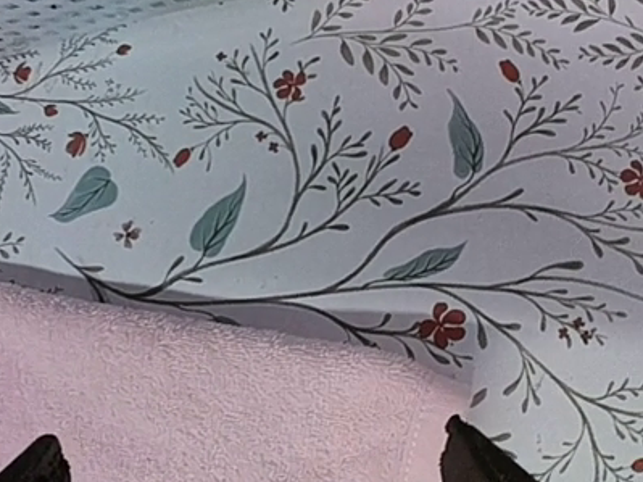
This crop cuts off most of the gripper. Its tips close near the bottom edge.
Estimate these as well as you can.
What about the pink towel at (226,450), within 2 inches of the jaw tips?
=> no
